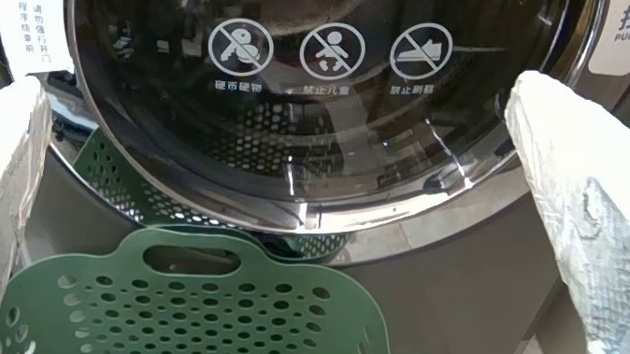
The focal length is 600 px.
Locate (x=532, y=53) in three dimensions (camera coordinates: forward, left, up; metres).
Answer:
(0.533, -0.179, 0.105)

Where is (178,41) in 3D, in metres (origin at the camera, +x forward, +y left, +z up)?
(0.469, 0.109, 0.108)

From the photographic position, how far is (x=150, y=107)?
50.5 cm

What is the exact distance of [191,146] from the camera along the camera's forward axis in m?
0.54

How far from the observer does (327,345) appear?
707 mm

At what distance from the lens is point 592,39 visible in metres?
0.52

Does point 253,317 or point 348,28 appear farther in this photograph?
point 253,317

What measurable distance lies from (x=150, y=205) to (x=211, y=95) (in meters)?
0.13

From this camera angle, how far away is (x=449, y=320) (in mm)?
787

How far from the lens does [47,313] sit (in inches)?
25.30

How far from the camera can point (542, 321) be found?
2.916ft

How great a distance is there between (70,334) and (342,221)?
34.1 centimetres

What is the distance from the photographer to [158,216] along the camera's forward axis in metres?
0.58

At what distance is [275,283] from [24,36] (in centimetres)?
35.5

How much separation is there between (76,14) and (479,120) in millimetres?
358

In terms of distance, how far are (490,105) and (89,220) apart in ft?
1.29

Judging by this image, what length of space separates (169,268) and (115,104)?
0.21 m

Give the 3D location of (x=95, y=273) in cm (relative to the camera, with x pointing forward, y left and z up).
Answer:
(63.3, 23.2, -10.1)

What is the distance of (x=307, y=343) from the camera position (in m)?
0.72

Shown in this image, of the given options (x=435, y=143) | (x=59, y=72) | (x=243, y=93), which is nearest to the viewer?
(x=59, y=72)

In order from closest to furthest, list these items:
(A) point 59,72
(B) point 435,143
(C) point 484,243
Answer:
(A) point 59,72 → (B) point 435,143 → (C) point 484,243

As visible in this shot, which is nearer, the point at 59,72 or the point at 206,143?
the point at 59,72

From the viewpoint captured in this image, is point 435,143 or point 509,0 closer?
point 509,0
